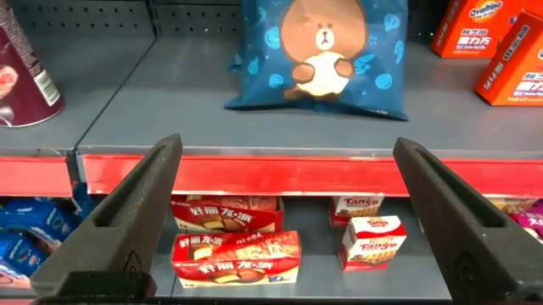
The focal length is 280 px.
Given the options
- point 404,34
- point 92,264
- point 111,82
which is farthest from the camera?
point 111,82

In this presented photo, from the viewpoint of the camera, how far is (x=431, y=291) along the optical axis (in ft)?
1.820

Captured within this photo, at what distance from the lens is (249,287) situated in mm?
554

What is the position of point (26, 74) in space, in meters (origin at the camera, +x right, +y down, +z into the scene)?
(-0.249, -0.078, 0.284)

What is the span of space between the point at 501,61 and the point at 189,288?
2.034 feet

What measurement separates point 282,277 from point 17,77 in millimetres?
503

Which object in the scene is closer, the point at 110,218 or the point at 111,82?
the point at 110,218

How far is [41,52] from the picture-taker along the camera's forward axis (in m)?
0.434

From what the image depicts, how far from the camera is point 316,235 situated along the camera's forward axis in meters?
0.631

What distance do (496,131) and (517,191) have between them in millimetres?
64

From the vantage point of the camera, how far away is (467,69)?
40.3 cm

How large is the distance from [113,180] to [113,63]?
0.727 feet

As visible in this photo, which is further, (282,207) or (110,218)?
(282,207)

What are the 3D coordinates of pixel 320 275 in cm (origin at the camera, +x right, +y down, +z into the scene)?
(10.2, 25.8, 57.2)

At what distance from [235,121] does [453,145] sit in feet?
0.749

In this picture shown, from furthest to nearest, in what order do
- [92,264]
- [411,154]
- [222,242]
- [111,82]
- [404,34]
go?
[222,242] > [111,82] > [404,34] > [411,154] > [92,264]

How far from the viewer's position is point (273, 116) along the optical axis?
31.9 centimetres

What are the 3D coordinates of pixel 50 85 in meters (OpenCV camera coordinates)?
(-0.247, -0.074, 0.311)

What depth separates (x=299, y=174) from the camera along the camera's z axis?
10.91 inches

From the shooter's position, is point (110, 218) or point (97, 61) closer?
point (110, 218)

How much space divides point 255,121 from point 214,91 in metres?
0.085

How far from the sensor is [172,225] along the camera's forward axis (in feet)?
2.148

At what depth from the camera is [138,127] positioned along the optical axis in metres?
0.306
